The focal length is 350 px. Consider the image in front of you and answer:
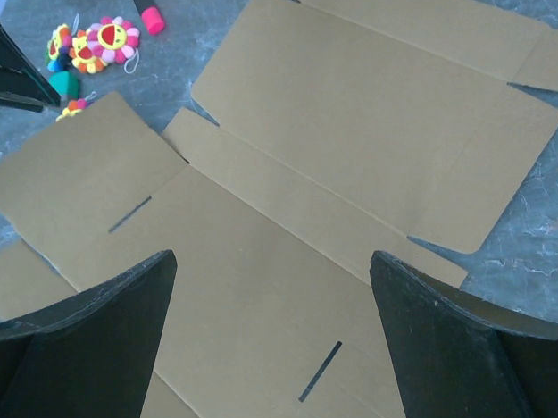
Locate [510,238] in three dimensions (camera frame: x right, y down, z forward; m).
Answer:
(0.207, 0.026, 0.311)

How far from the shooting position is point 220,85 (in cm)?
44.0

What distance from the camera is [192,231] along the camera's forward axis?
1.322 ft

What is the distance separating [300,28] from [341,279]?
0.30 meters

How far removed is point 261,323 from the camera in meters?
0.36

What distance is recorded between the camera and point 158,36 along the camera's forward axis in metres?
0.49

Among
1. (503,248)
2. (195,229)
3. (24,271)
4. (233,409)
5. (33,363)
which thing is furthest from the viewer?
(24,271)

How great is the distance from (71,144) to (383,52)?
16.72 inches

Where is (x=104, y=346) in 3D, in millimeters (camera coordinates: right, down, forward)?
(-45, 35, 89)

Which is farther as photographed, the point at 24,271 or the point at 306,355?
the point at 24,271

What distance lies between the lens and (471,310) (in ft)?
0.27

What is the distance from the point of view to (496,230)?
315 millimetres

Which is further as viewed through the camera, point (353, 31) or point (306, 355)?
point (353, 31)

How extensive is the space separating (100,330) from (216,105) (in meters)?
0.38

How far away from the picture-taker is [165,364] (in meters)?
0.38

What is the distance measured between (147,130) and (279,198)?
0.21m

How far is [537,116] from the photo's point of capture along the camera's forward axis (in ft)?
1.07

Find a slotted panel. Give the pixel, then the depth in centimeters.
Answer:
(287,263), 36.3 centimeters
